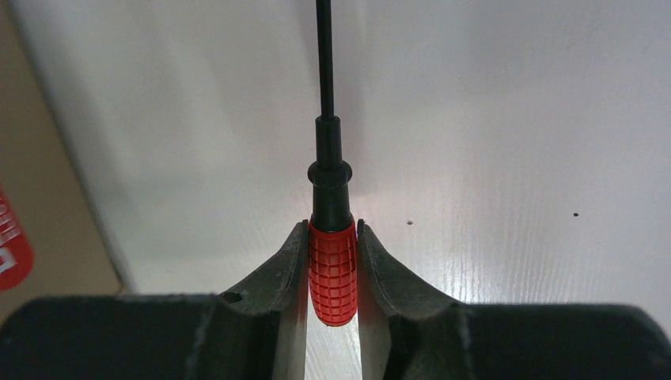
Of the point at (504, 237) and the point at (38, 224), the point at (504, 237) is lower.
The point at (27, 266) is 5.7 centimetres above the table.
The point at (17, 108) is 2.4 centimetres above the table.
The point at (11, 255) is 6.1 centimetres above the table.
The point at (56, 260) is 4.3 centimetres above the table.
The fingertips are 5.0 centimetres off the table.
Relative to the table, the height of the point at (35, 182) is 3.3 centimetres.
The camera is 17.3 centimetres above the table.
